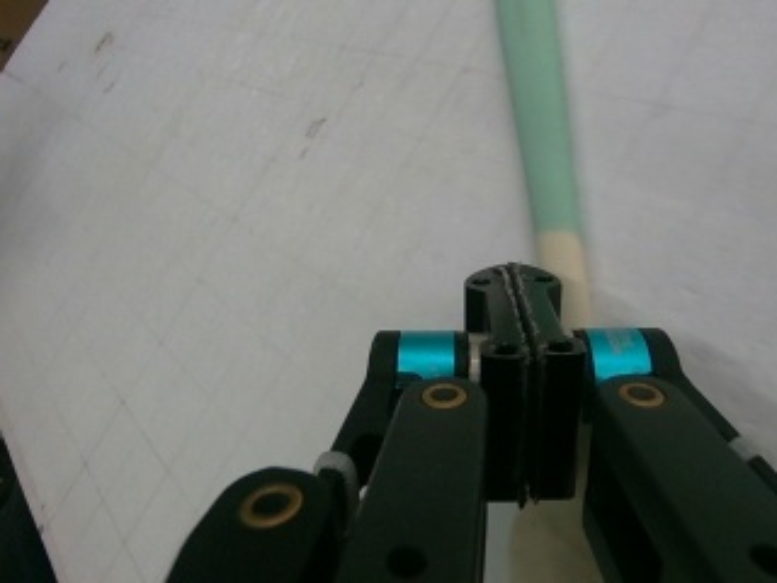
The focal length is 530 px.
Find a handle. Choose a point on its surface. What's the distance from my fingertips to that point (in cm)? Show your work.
Where the fingertips would meet: pixel (496, 321), depth ≈ 11.2 cm
Handle: pixel (545, 132), depth ≈ 12.7 cm
Forward = object depth - fingertip depth = 12.7 - 11.2 = 1.5 cm
Right of the fingertips ≈ 1.3 cm
Down from the fingertips ≈ -4.5 cm
Total distance = √(forward² + right² + down²) = √(1.5² + 1.3² + (-4.5)²) = 4.9 cm
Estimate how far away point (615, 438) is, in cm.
6.1
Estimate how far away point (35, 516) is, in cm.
17.9
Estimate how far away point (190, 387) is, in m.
0.161
